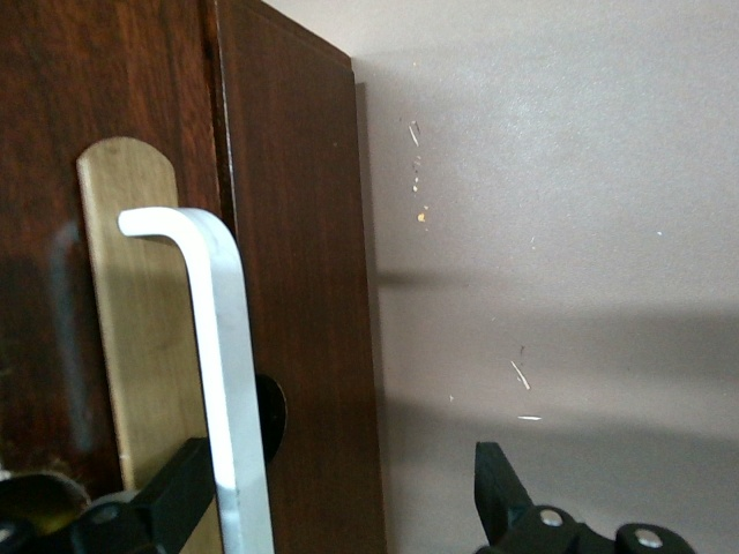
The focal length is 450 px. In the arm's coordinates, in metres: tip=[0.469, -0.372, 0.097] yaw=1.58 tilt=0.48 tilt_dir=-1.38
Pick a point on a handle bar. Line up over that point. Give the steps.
Handle bar: pixel (225, 381)
Where the gripper would land: (345, 451)
Error right in the picture ~ -0.007 m
Error up in the picture ~ 0.044 m
Picture right, in the arm's axes = (cos(yaw), sin(yaw)) = (cos(1.58), sin(1.58)) = (-0.009, 1.000)
Picture up, in the arm's axes = (-sin(yaw), cos(yaw)) = (-1.000, -0.009)
Move = error right * picture right + error up * picture up = -0.007 * (-0.009, 1.000) + 0.044 * (-1.000, -0.009) = (-0.044, -0.007) m
Goal = tip + move = (0.469, -0.372) + (-0.044, -0.007) = (0.425, -0.379) m
Length of the move = sqrt((-0.044)**2 + (-0.007)**2) = 0.045 m
Lined up before moving (within 0.02 m)? 0.045 >= 0.02, so no
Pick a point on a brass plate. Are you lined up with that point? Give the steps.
Brass plate: pixel (127, 301)
Where the gripper would land: (345, 451)
Error right in the picture ~ -0.037 m
Error up in the picture ~ 0.064 m
Picture right, in the arm's axes = (cos(yaw), sin(yaw)) = (cos(1.58), sin(1.58)) = (-0.009, 1.000)
Picture up, in the arm's axes = (-sin(yaw), cos(yaw)) = (-1.000, -0.009)
Move = error right * picture right + error up * picture up = -0.037 * (-0.009, 1.000) + 0.064 * (-1.000, -0.009) = (-0.064, -0.038) m
Goal = tip + move = (0.469, -0.372) + (-0.064, -0.038) = (0.405, -0.410) m
Length of the move = sqrt((-0.064)**2 + (-0.038)**2) = 0.074 m
Lined up (within 0.02 m)? 0.074 >= 0.02, so no
